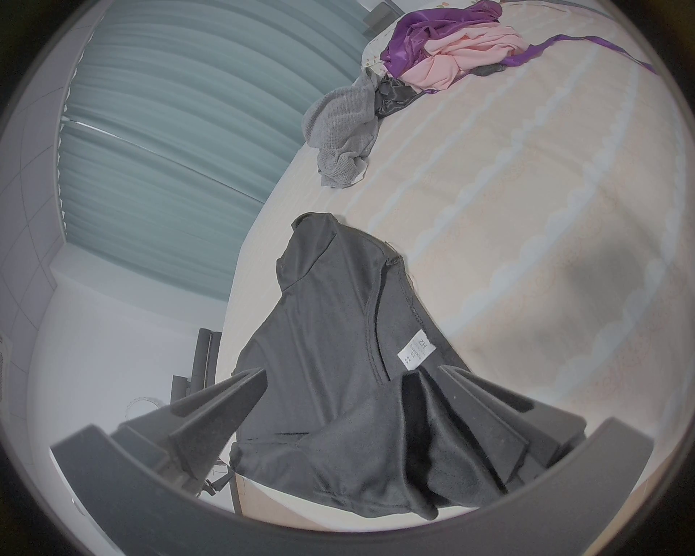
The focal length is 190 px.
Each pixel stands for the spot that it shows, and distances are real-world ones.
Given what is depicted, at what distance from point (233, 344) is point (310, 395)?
608mm

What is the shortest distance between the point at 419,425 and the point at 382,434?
0.032 metres

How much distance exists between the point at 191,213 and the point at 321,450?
2.028 m

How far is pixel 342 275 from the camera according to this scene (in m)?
0.232

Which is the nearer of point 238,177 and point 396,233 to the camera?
point 396,233

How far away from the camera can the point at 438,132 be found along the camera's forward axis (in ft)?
0.621

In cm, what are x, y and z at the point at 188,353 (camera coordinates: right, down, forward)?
(-189.3, 89.6, 171.8)

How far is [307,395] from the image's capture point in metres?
0.213

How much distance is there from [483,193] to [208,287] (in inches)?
106.75

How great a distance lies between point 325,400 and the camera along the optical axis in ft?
0.610

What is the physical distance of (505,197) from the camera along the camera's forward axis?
0.380 ft

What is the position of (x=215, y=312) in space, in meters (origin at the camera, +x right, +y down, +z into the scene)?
(-1.741, 0.451, 2.149)

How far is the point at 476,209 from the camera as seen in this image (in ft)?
0.441

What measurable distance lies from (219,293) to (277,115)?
7.064ft

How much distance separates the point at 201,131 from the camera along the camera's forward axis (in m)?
0.941

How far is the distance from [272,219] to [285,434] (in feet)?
2.466

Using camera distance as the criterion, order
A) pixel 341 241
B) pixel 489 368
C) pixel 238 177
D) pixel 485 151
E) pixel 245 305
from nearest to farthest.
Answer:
pixel 489 368
pixel 485 151
pixel 341 241
pixel 245 305
pixel 238 177

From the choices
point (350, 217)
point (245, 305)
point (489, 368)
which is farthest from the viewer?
point (245, 305)

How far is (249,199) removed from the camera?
144.9cm

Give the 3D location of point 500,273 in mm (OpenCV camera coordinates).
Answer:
(108, -3, 109)

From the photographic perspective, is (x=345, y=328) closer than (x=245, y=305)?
Yes

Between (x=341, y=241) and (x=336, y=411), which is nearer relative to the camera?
(x=336, y=411)

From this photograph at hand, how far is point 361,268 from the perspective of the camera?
0.206m
